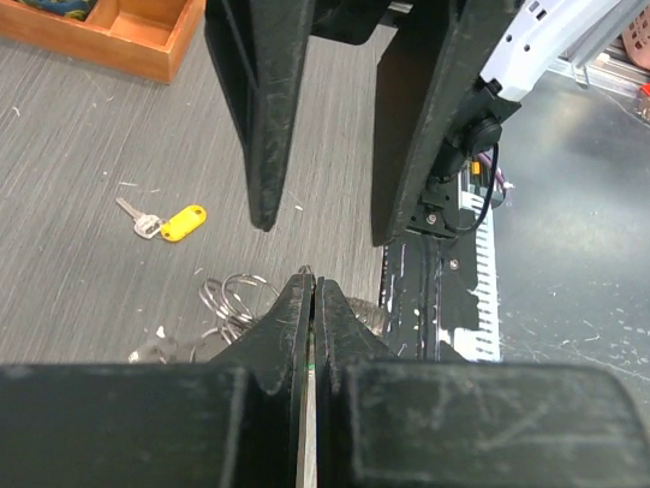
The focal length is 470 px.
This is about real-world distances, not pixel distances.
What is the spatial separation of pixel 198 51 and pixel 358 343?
553 millimetres

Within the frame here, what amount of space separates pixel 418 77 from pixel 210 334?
0.329 metres

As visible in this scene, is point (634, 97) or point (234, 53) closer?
point (234, 53)

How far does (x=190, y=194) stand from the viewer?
0.468 meters

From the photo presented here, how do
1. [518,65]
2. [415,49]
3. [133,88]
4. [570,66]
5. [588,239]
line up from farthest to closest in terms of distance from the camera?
1. [570,66]
2. [588,239]
3. [133,88]
4. [518,65]
5. [415,49]

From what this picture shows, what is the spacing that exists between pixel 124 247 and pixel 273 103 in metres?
0.350

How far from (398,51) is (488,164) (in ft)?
1.560

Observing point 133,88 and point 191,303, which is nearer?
point 191,303

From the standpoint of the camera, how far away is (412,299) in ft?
1.575

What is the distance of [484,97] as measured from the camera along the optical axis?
0.427 metres

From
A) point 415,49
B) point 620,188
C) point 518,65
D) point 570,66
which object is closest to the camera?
point 415,49

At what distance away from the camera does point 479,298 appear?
50.0 centimetres

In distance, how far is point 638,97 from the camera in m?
0.752

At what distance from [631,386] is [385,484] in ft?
1.907

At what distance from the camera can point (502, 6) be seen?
121mm

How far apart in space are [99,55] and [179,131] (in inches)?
4.81

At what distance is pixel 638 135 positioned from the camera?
2.321ft

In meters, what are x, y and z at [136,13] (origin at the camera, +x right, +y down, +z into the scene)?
(-0.224, -0.273, 0.543)

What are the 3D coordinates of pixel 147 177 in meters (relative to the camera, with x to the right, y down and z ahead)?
(-0.177, -0.067, 0.464)

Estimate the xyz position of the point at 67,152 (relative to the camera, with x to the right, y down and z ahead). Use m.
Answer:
(-0.253, -0.090, 0.453)

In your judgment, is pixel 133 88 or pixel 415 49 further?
pixel 133 88

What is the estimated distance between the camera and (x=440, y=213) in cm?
52.9

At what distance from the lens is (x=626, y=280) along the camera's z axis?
565 mm
